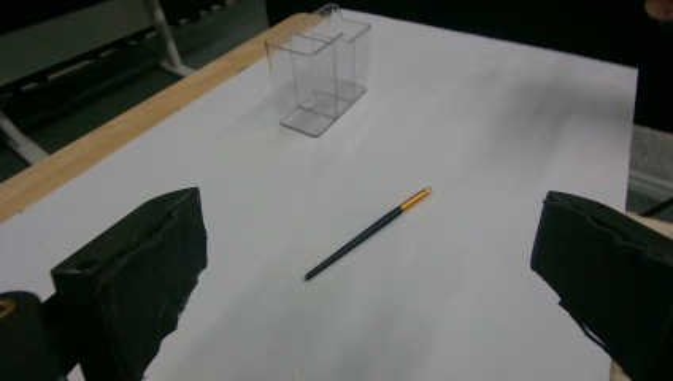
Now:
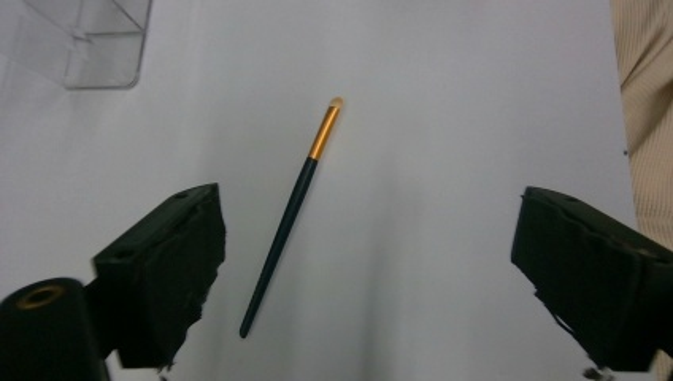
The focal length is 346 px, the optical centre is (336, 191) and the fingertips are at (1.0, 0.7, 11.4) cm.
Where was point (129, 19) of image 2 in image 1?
[334, 109]
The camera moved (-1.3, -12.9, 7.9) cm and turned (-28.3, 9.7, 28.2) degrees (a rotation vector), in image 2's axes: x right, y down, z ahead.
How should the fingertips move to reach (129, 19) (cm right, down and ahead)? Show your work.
Same point in image 1: (334, 109)
Lens distortion: small
Corrected for the turn = (334, 109) rotated by (28.3, -9.7, -28.2) degrees = (164, -81)
Disparity in y = -81 - 19 = -100 px
Pixels from centre = -81 - 191 = -272 px
Depth = (focal length * move down - pixels from centre * move ahead) / disparity = (346 * (-12.9) - (-272) * 7.9) / (-100) = (-4463.4 - (-2148.8)) / (-100) = -2314.6 / (-100) = 23.1 cm
Right of the camera: about -14.0 cm
Down from the camera: about -11.6 cm
From the fingertips = (right, down, depth) - fingertips = (-14.0, -11.6, 23.1) - (1.0, 0.7, 11.4) = (-15.0, -12.3, 11.7) cm
Between the fingers? no
